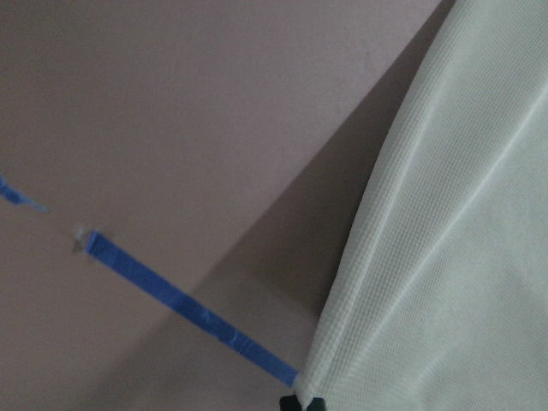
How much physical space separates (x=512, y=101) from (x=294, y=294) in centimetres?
18.9

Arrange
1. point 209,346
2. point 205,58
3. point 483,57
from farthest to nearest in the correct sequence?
point 483,57
point 209,346
point 205,58

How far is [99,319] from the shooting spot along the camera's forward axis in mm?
182

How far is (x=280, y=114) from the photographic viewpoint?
20.1cm

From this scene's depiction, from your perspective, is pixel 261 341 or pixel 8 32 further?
pixel 261 341

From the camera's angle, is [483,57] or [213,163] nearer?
[213,163]

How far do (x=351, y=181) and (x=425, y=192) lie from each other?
0.05 m

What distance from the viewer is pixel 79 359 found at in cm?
18.1

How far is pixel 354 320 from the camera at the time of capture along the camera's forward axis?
0.692 feet

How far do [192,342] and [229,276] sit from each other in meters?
0.04

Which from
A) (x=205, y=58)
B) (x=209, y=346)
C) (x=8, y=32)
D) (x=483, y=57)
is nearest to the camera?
(x=8, y=32)

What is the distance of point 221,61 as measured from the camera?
184 mm

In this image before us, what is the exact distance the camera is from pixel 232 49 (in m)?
0.19

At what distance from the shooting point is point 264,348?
21.9cm

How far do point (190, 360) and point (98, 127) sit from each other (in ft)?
0.40

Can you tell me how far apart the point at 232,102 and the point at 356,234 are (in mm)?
89

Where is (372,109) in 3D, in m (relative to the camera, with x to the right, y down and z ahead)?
(0.054, -0.055, 0.222)

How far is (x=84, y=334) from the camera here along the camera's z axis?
18.1 cm

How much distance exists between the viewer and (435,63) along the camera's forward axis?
0.23m

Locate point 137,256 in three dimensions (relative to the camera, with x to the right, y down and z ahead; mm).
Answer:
(-63, 22, 184)

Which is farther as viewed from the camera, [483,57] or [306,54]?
[483,57]

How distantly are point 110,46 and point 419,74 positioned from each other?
16.5cm

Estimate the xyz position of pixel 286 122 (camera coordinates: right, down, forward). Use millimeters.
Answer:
(6, -43, 203)
